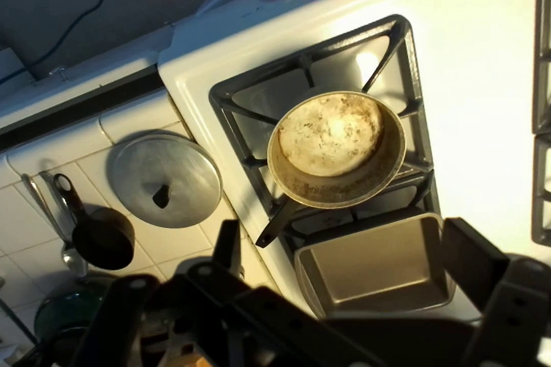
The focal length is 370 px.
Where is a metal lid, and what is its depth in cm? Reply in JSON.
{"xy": [172, 168], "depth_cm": 51.7}
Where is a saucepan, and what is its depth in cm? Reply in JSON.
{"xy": [335, 148], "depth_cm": 50.3}
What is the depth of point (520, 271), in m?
0.112
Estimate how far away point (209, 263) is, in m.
0.117
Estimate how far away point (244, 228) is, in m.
0.620
